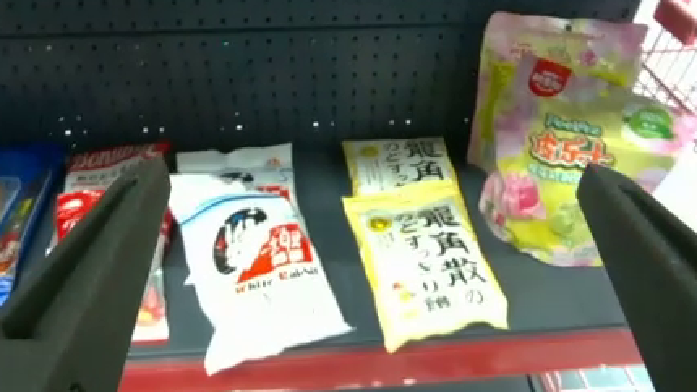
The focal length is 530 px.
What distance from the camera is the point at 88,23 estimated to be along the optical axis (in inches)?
21.49

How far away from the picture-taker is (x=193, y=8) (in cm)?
54.5

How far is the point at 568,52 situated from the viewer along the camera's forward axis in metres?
0.565

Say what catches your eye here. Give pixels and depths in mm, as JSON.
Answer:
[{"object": "snack bags", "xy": [428, 250], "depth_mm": 545}]

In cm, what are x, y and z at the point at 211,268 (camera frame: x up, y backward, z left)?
(-7.0, -50.8, 13.0)

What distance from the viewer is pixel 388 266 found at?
0.534 metres

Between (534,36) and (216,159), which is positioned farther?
(216,159)

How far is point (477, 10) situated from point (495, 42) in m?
0.042

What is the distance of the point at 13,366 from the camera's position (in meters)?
0.073

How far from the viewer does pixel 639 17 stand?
2.010 ft

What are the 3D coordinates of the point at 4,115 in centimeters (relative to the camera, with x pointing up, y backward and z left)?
(9.2, -61.3, 39.8)

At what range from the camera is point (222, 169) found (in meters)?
0.618

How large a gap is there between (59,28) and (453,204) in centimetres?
45.3

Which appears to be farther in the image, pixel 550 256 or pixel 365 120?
pixel 365 120

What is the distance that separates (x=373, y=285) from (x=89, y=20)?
1.292 feet

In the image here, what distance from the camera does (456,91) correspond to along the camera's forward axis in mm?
643

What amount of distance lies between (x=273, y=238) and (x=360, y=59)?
0.231 metres

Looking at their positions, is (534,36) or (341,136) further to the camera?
(341,136)
